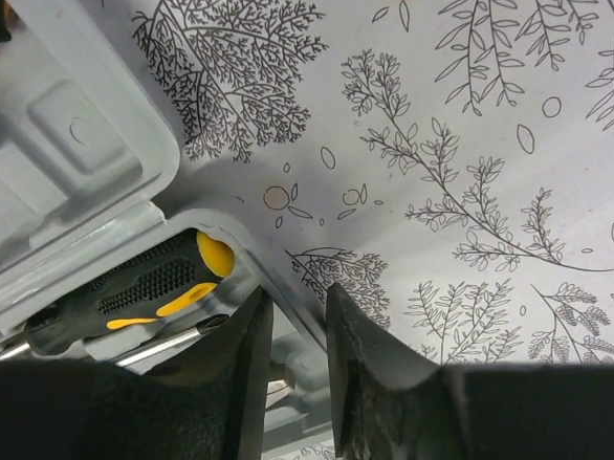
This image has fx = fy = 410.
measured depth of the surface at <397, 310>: 168mm.
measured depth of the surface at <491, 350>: 181mm.
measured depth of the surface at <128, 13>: 110mm.
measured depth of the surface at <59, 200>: 129mm.
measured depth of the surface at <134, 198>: 118mm.
